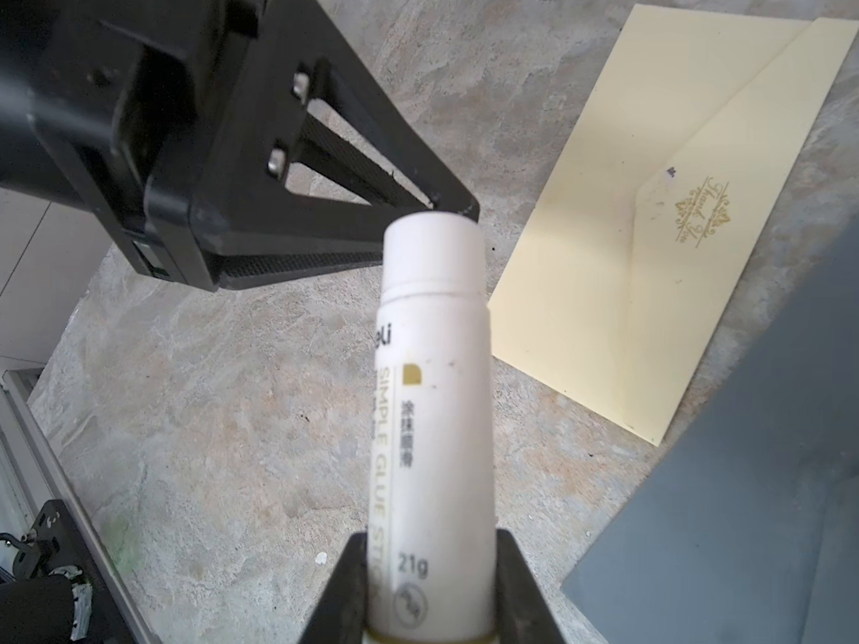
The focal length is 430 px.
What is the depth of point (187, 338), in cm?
38.8
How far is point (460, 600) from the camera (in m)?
0.07
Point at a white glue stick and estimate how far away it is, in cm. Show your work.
Pixel: (430, 477)
Edge pixels: (372, 438), (492, 438)
Size in the image = 492 - 372 = 120 px
Physical size ≈ 2.1 cm
Depth = focal length * physical size / size in the image = 430 * 2.1 / 120 = 7.5 cm
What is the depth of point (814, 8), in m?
0.23
